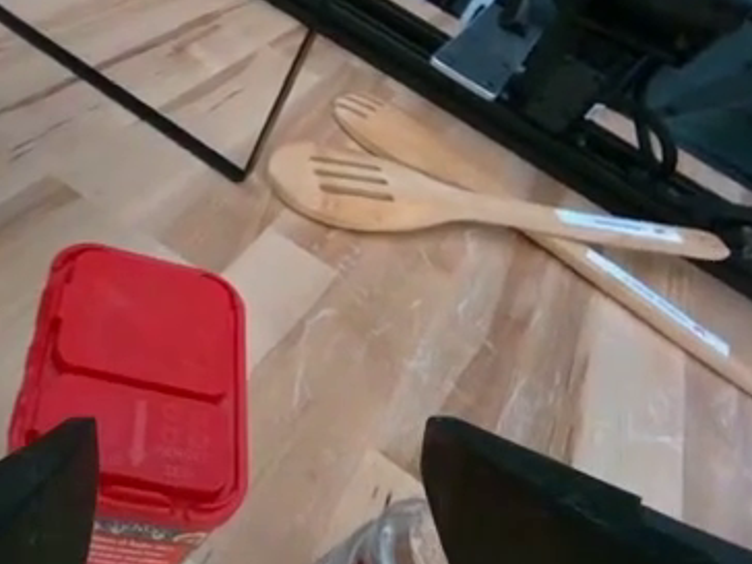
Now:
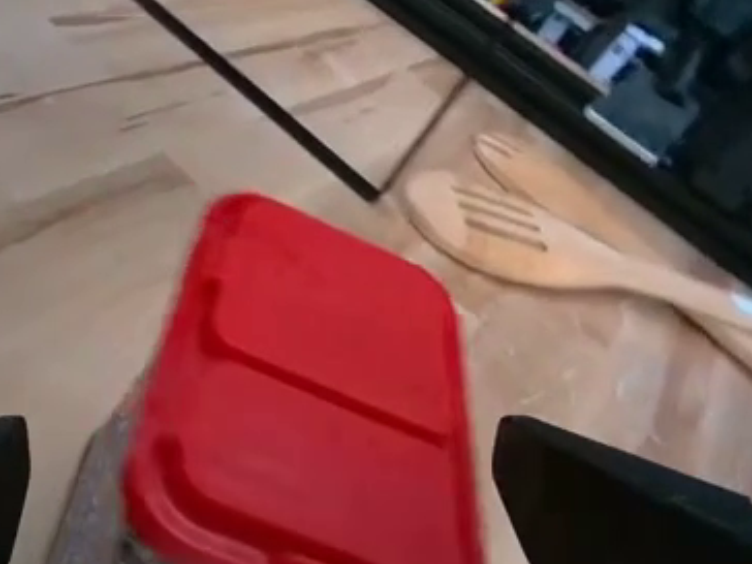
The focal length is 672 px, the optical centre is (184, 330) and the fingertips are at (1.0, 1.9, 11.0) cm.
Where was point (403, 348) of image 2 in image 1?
[195, 342]
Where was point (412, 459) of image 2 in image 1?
[196, 415]
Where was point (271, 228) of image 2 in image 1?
[96, 271]
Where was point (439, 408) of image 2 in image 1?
[220, 377]
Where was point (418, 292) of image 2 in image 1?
[209, 297]
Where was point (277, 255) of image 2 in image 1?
[101, 291]
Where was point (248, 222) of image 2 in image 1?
[79, 269]
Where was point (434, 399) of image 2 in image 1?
[216, 372]
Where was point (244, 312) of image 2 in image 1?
[77, 339]
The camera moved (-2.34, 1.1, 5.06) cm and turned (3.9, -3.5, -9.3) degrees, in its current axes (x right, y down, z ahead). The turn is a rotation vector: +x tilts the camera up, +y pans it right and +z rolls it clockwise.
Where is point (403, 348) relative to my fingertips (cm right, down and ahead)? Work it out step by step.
In image 1: (195, 342)
Lens distortion: small
Without the rotation = (195, 342) rotated by (-3.9, 3.5, 9.3) degrees = (230, 393)
Disparity in x = 230 - 403 = -173 px
Pixels from centre = 230 - 184 = 46 px
Depth = (focal length * move right - pixels from centre * move ahead) / disparity = (672 * (-2.34) - 46 * 5.06) / (-173) = (-1572.48 - 232.76) / (-173) = -1805.24 / (-173) = 10.4 cm
Right of the camera = (x - centre x) * depth / focal length = (403 - 184) * 10.4 / 672 = 3.4 cm
Down from the camera = (y - centre y) * depth / focal length = (348 - 330) * 10.4 / 672 = 0.3 cm
Offset = (right, down, depth) - fingertips = (3.4, 0.3, 10.4) - (1.0, 1.9, 11.0) = (2.4, -1.6, -0.6) cm
If I closed now, would that point be between the fingertips? maybe
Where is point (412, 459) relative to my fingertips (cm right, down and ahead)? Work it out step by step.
In image 1: (196, 415)
Lens distortion: small
Without the rotation = (196, 415) rotated by (-3.9, 3.5, 9.3) degrees = (220, 466)
Disparity in x = 220 - 412 = -192 px
Pixels from centre = 220 - 184 = 36 px
Depth = (focal length * move right - pixels from centre * move ahead) / disparity = (672 * (-2.34) - 36 * 5.06) / (-192) = (-1572.48 - 182.16) / (-192) = -1754.64 / (-192) = 9.1 cm
Right of the camera = (x - centre x) * depth / focal length = (412 - 184) * 9.1 / 672 = 3.1 cm
Down from the camera = (y - centre y) * depth / focal length = (459 - 330) * 9.1 / 672 = 1.7 cm
Offset = (right, down, depth) - fingertips = (3.1, 1.7, 9.1) - (1.0, 1.9, 11.0) = (2.1, -0.2, -1.9) cm
If I closed now, would that point be between the fingertips? maybe
